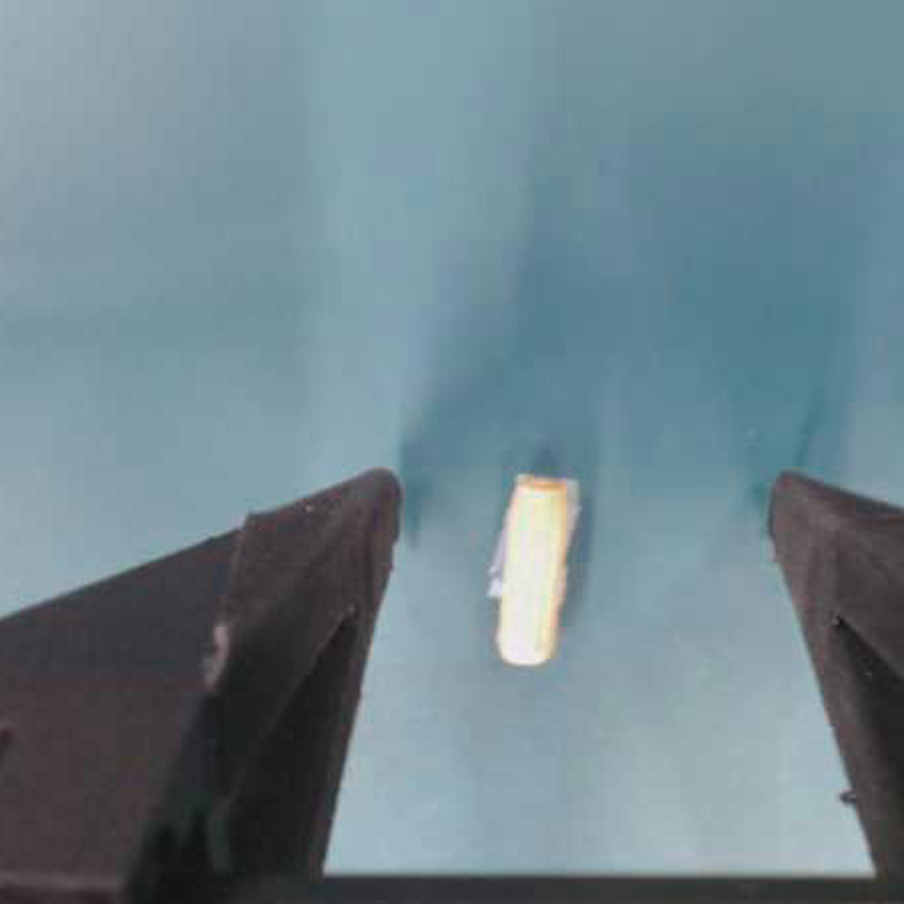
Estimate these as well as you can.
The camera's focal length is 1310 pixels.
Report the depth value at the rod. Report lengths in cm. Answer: about 16.0cm
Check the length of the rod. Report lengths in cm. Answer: about 2.5cm
